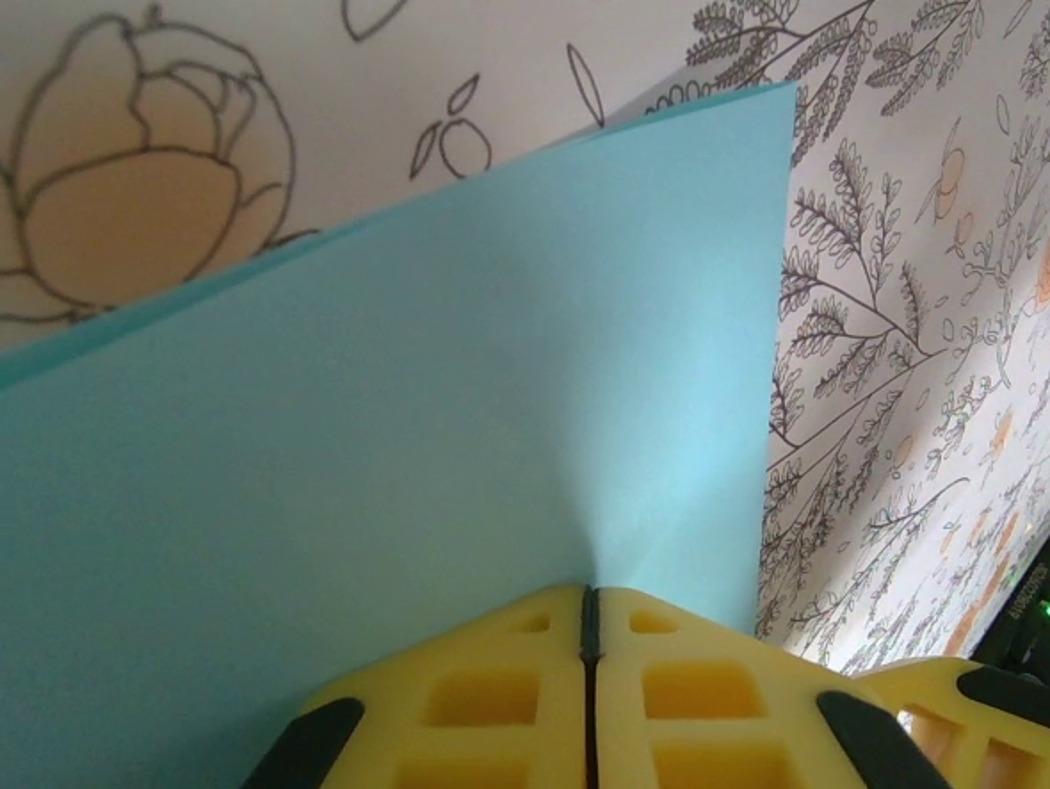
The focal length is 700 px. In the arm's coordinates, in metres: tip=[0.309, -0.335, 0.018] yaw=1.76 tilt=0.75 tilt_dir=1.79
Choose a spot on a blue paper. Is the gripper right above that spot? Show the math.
Blue paper: pixel (278, 472)
Spot straight below the gripper: (581, 614)
Offset right in the picture ≈ -0.035 m
Offset up in the picture ≈ 0.039 m
Picture right, in the arm's axes = (cos(yaw), sin(yaw)) = (cos(1.76), sin(1.76)) = (-0.188, 0.982)
Picture up, in the arm's axes = (-sin(yaw), cos(yaw)) = (-0.982, -0.188)
Move = offset right × picture right + offset up × picture up = -0.035 × (-0.188, 0.982) + 0.039 × (-0.982, -0.188) = (-0.032, -0.042) m
Target = tip + move = (0.309, -0.335) + (-0.032, -0.042) = (0.277, -0.377) m
Distance to move = √((-0.032)² + (-0.042)²) = 0.053 m
Lined up (within 0.02 m)? 0.053 ≥ 0.02, so no
